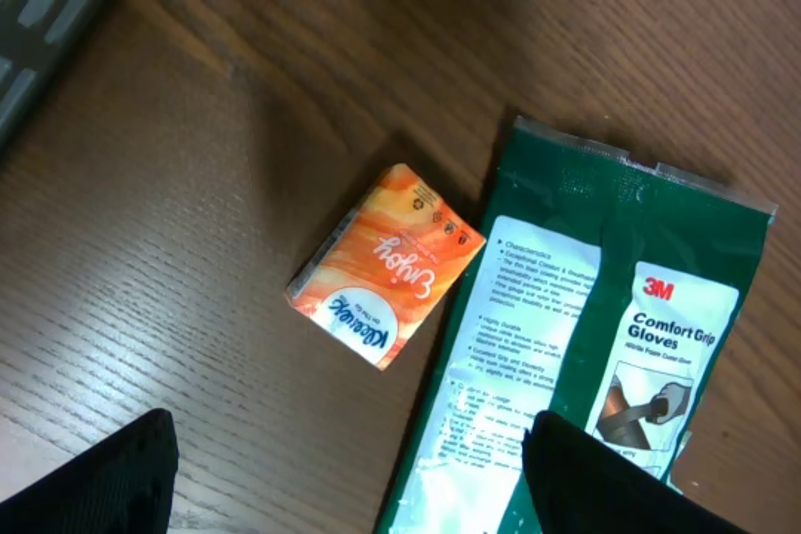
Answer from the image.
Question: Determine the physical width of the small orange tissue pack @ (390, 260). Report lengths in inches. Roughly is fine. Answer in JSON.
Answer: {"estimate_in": 3}

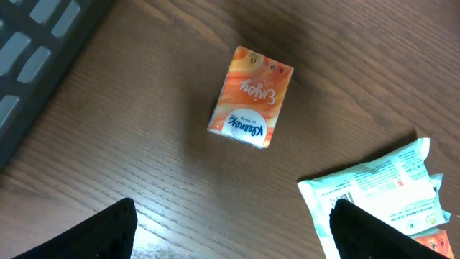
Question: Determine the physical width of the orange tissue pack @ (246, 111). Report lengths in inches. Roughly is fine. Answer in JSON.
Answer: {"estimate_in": 2}

